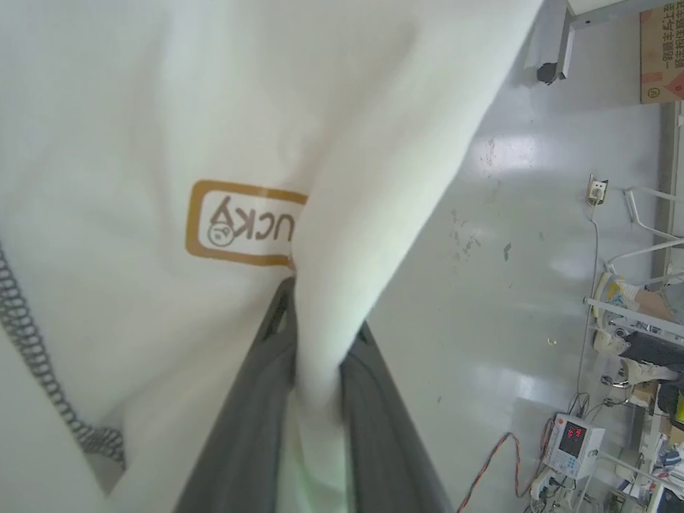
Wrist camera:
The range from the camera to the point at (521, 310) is 1.263 m.
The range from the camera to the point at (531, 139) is 1.155 m.
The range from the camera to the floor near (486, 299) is 1.096 m.
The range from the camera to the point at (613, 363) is 2.147 m.
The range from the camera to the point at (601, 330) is 1.832 m.
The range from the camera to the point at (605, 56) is 1.511 m.
